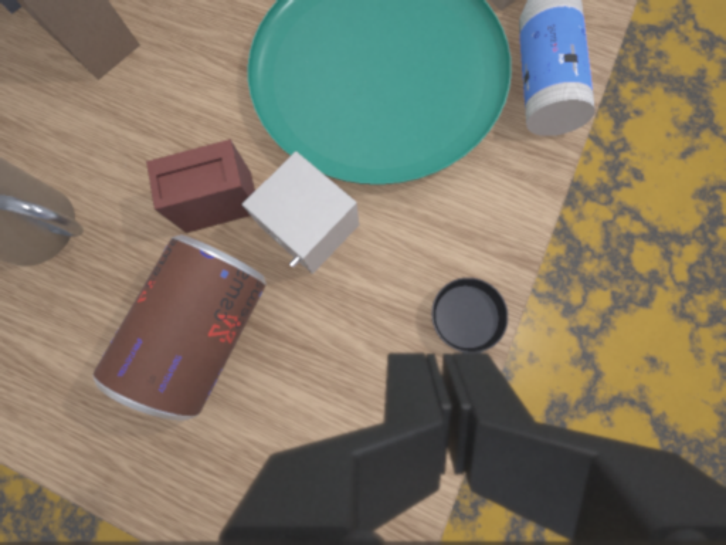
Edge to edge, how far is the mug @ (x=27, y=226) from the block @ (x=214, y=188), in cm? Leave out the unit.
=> 6.2
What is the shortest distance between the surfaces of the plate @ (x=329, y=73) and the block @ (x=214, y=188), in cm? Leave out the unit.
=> 3.1
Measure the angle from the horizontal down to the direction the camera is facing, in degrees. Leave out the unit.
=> 76
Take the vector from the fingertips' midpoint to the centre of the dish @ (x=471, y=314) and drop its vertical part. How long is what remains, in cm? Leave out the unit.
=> 7.3
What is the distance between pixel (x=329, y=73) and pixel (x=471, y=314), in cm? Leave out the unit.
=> 24.8
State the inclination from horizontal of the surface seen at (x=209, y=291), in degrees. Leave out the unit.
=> 29
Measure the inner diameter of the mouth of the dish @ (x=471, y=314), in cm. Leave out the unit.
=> 5.5
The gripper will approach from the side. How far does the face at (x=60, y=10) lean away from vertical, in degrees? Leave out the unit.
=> 0
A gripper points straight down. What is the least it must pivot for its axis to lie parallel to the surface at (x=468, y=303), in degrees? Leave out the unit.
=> 90
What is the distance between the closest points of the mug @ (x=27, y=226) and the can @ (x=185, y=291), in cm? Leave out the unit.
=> 7.2
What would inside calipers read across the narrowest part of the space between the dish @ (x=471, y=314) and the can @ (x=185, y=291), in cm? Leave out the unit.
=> 12.5
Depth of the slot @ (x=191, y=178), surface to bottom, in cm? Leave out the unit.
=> 0.4
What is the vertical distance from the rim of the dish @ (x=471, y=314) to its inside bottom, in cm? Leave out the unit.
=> 1.1
